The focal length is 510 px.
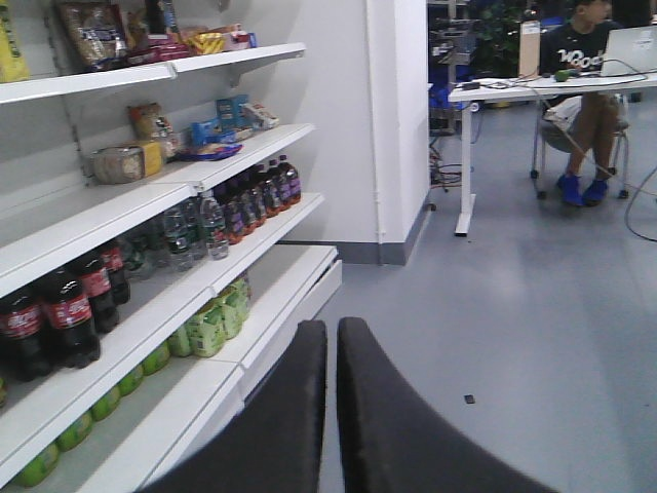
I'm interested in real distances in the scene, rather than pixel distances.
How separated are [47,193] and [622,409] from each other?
1.65m

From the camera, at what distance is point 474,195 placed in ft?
10.81

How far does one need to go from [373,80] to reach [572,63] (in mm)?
1212

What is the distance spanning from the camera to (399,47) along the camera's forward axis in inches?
84.45

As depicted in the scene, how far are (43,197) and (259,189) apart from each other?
726mm

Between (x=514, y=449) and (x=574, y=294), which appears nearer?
(x=514, y=449)

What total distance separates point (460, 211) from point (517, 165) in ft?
3.68

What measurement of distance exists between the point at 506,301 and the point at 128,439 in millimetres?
1440

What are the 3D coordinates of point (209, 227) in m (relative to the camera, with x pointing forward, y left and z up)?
(1.581, 0.361, 0.010)

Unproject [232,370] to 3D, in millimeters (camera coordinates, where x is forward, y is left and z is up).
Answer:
(1492, 273, -408)

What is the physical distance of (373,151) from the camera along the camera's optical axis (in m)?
2.28

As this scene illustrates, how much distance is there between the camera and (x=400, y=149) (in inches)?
89.74

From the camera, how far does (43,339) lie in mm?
1077

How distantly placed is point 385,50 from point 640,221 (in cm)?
163.7

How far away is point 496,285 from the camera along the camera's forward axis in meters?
2.16

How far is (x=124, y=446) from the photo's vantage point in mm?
1246

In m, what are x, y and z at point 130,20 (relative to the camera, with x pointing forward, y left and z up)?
(1.496, 0.568, 0.614)

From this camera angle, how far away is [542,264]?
2308mm

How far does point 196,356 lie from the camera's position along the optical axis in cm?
156.5

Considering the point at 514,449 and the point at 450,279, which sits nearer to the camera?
the point at 514,449

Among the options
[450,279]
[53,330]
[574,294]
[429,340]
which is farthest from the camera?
[450,279]

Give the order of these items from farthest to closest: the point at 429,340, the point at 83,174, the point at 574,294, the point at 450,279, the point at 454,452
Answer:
1. the point at 450,279
2. the point at 574,294
3. the point at 429,340
4. the point at 83,174
5. the point at 454,452

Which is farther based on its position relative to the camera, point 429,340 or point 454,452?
point 429,340
